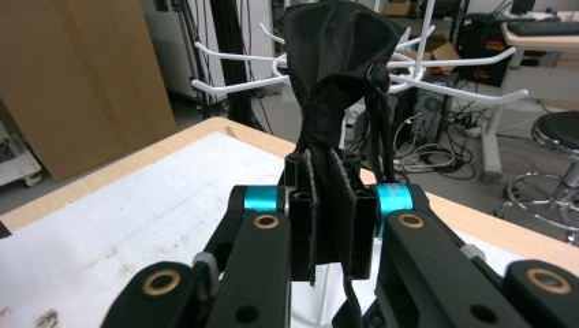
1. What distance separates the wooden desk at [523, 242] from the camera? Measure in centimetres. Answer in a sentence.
The distance between the lens and the wooden desk at [523, 242] is 33.3 centimeters.
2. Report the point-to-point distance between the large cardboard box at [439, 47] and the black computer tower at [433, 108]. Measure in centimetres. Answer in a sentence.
Going straight from the large cardboard box at [439, 47] to the black computer tower at [433, 108] covers 117.0 centimeters.
